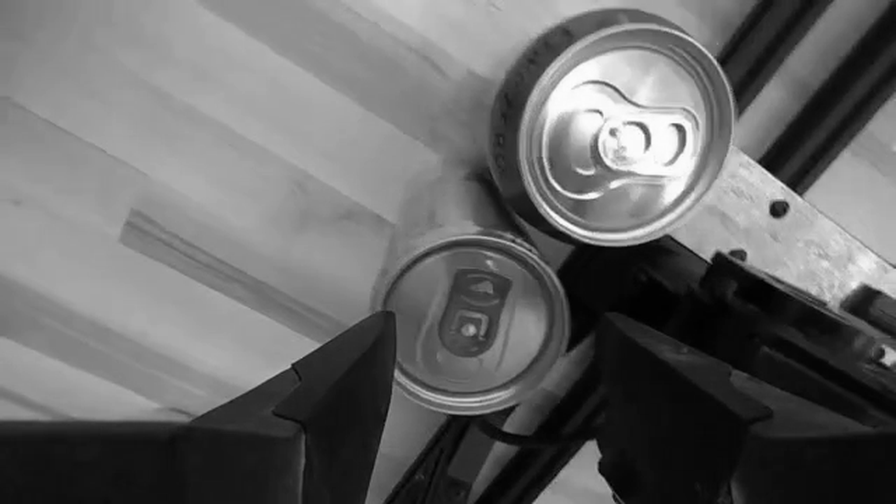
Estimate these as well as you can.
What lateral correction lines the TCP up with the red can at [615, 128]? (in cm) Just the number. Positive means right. 2.9
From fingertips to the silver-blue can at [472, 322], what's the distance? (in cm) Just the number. 1.2
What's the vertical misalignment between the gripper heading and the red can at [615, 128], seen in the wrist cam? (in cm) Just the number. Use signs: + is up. 4.6
